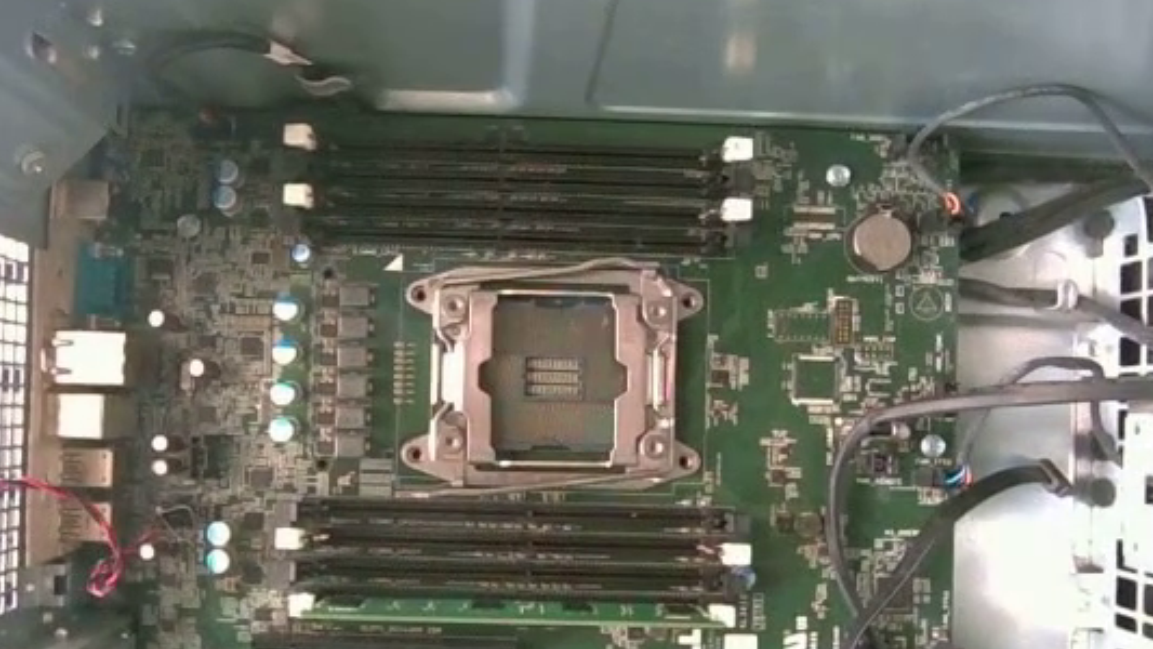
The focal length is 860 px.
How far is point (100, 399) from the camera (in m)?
0.269
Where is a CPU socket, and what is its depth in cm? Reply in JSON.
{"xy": [554, 360], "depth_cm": 29.6}
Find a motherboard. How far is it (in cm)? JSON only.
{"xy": [498, 392], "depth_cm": 29.4}
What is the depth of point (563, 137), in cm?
30.0
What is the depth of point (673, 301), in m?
0.294
